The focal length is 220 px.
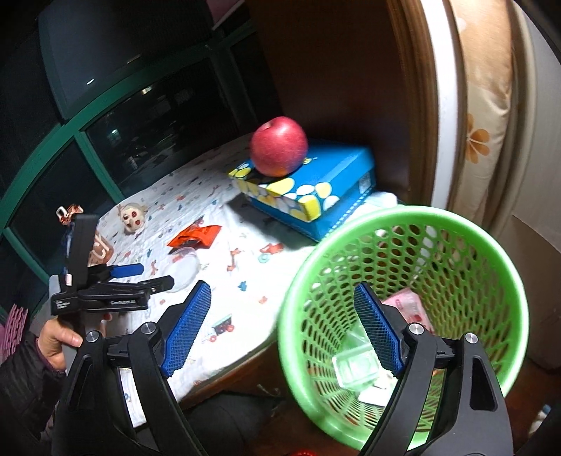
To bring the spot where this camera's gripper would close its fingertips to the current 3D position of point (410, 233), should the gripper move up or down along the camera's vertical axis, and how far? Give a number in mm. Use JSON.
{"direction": "up", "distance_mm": 27}

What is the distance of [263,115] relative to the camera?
30.93 inches

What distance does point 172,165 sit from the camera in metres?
0.773

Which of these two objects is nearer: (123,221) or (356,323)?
(356,323)

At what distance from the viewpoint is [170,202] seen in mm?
630

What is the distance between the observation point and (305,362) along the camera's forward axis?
0.561 feet

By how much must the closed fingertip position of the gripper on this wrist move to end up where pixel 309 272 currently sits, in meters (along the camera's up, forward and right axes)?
(-0.012, 0.096, 0.028)

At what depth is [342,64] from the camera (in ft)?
0.788

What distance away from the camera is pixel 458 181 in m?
0.475

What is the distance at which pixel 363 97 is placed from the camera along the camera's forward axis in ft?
0.839

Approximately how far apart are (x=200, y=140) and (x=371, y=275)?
31.57 inches

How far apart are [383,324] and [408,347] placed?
0.016 m

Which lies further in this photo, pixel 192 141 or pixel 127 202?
pixel 192 141

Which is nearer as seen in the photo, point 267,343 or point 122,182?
point 267,343

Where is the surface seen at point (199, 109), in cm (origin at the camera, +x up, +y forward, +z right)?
(46.8, 73.1, -33.2)

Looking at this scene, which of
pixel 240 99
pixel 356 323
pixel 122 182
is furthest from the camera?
pixel 240 99

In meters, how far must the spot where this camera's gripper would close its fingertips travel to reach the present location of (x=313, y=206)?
0.153

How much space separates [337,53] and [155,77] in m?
0.694

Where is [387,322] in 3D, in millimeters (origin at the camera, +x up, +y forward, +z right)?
(-42, 79, 45)

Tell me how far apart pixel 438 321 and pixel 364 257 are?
203mm

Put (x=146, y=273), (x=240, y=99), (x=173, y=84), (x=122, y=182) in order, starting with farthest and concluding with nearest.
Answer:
1. (x=240, y=99)
2. (x=122, y=182)
3. (x=173, y=84)
4. (x=146, y=273)

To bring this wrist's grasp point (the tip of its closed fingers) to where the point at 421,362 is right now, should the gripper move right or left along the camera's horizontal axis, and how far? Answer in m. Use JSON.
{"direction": "right", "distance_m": 0.048}

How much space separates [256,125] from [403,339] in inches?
37.18

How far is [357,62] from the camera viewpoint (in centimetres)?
22.0

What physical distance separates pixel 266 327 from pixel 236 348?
0.154ft

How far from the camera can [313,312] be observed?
9.44 inches

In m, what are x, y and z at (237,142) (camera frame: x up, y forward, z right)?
(0.324, 0.780, -0.171)
